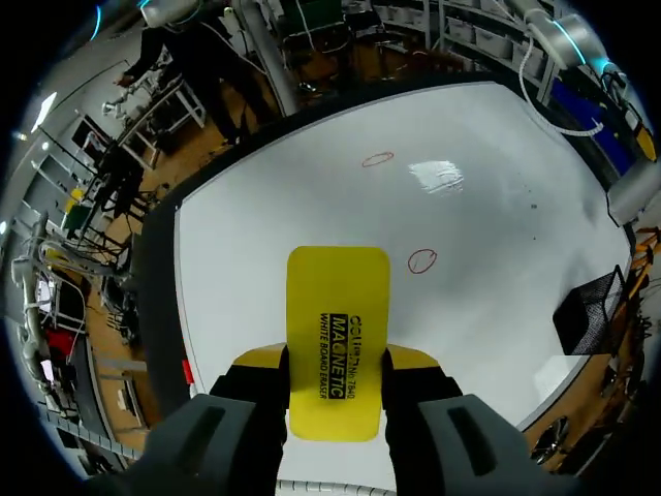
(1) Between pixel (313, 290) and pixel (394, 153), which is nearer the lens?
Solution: pixel (313, 290)
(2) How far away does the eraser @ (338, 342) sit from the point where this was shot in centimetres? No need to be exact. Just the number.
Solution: 9
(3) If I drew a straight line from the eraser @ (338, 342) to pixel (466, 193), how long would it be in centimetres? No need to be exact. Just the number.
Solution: 26
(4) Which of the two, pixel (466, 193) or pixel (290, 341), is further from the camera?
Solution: pixel (466, 193)
